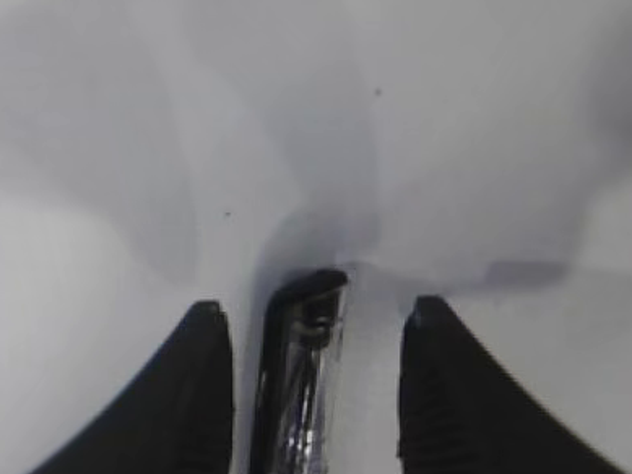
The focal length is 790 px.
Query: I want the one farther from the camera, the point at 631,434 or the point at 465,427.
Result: The point at 631,434 is further.
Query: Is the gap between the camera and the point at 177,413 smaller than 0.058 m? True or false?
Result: false
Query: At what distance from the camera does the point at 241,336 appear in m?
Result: Estimated at 0.143 m.
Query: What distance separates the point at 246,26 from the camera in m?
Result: Estimated at 0.128 m.
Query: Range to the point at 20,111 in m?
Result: Looks like 0.129 m.
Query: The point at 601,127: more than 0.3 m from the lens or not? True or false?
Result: false
